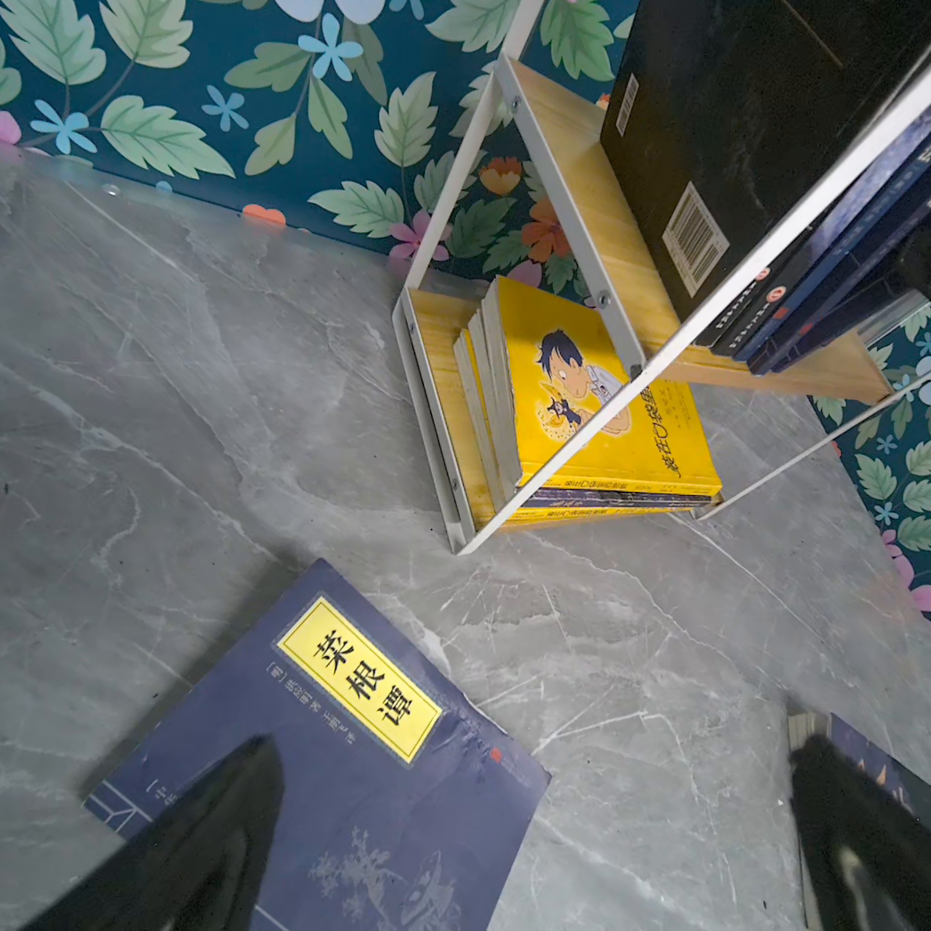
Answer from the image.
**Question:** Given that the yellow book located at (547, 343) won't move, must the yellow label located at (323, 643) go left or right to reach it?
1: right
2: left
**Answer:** 1: right

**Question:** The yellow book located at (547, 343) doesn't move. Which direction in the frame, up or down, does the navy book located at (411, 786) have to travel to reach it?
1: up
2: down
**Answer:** 1: up

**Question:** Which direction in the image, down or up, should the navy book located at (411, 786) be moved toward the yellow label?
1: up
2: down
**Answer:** 1: up

